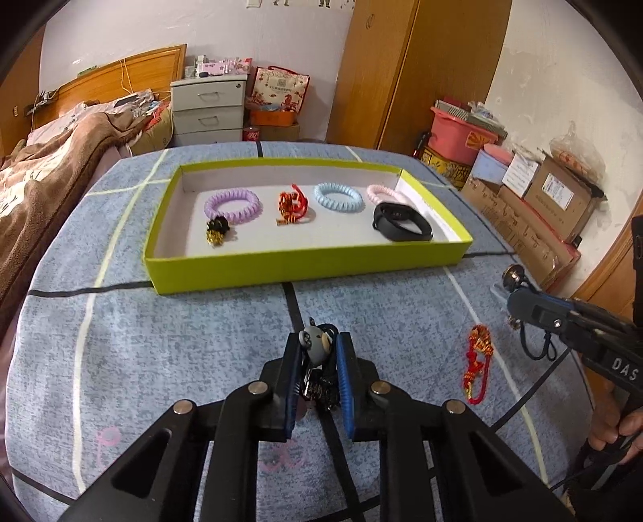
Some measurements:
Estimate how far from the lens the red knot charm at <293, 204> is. About 0.227 metres from the camera.
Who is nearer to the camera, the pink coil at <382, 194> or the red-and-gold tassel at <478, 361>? That's the red-and-gold tassel.
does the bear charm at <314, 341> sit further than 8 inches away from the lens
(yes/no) no
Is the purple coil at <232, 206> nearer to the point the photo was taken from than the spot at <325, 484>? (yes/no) no
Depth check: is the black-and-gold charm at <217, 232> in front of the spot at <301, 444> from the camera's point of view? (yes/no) no
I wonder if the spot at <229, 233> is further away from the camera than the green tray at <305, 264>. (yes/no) yes
